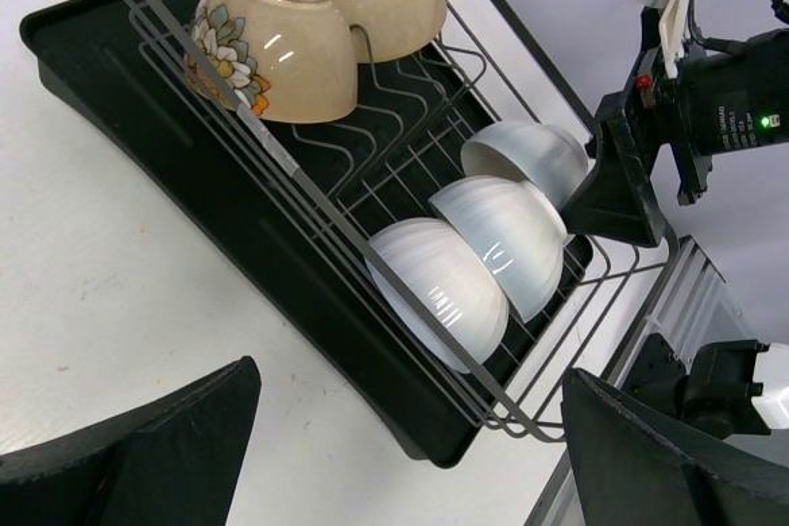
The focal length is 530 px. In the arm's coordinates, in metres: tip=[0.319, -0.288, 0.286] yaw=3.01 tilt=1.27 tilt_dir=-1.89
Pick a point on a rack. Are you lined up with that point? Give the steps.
Rack: pixel (424, 101)
Going straight down, the gripper lands at: (225, 446)
Offset right in the picture ≈ 0.112 m
Offset up in the picture ≈ 0.290 m
Picture right, in the arm's axes = (cos(yaw), sin(yaw)) = (cos(3.01), sin(3.01)) = (-0.991, 0.131)
Picture up, in the arm's axes = (-sin(yaw), cos(yaw)) = (-0.131, -0.991)
Move = offset right · picture right + offset up · picture up = 0.112 · (-0.991, 0.131) + 0.290 · (-0.131, -0.991) = (-0.149, -0.273) m
Goal = tip + move = (0.319, -0.288) + (-0.149, -0.273) = (0.170, -0.561) m
Distance to move = √((-0.149)² + (-0.273)²) = 0.311 m
Lined up (within 0.02 m)? 0.311 ≥ 0.02, so no
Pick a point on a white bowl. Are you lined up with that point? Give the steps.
White bowl: pixel (505, 219)
Going straight down, the gripper lands at: (225, 446)
Offset right in the picture ≈ 0.129 m
Offset up in the picture ≈ 0.142 m
Picture right, in the arm's axes = (cos(yaw), sin(yaw)) = (cos(3.01), sin(3.01)) = (-0.991, 0.131)
Picture up, in the arm's axes = (-sin(yaw), cos(yaw)) = (-0.131, -0.991)
Move = offset right · picture right + offset up · picture up = 0.129 · (-0.991, 0.131) + 0.142 · (-0.131, -0.991) = (-0.146, -0.124) m
Goal = tip + move = (0.319, -0.288) + (-0.146, -0.124) = (0.173, -0.412) m
Distance to move = √((-0.146)² + (-0.124)²) = 0.192 m
Lined up (within 0.02 m)? 0.192 ≥ 0.02, so no
